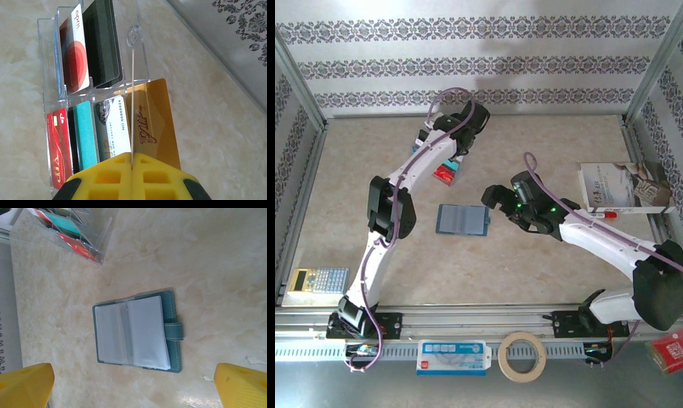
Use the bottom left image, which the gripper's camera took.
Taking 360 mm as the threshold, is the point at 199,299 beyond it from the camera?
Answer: No
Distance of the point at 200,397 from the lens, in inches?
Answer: 7.5 in
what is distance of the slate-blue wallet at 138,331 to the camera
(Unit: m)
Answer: 0.231 m
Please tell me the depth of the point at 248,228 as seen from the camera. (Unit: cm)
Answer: 15.9 cm
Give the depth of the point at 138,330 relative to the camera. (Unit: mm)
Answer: 231 mm
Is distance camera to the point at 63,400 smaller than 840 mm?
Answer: Yes
